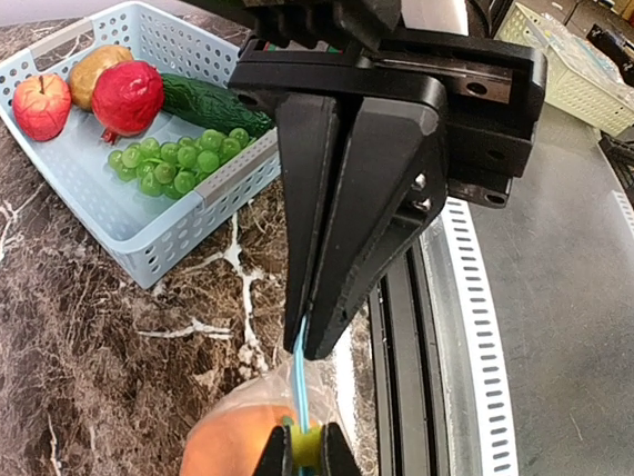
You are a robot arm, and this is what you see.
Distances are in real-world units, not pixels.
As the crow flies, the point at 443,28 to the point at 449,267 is 10.7 inches.
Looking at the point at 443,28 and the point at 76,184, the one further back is the point at 76,184.
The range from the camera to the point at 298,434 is 3.6 inches.
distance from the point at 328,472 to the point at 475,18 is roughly 5.8 inches
